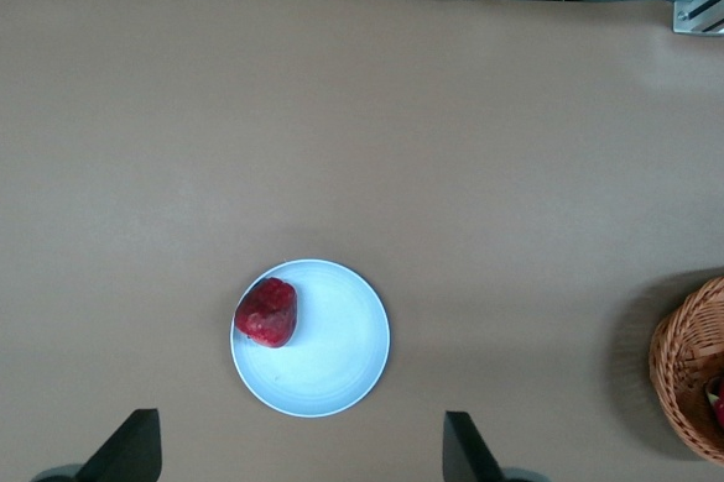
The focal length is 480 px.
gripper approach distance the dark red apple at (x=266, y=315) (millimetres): 376
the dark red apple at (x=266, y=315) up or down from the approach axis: down
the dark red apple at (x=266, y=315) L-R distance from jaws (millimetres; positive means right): -64
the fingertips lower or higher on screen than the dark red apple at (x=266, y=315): lower
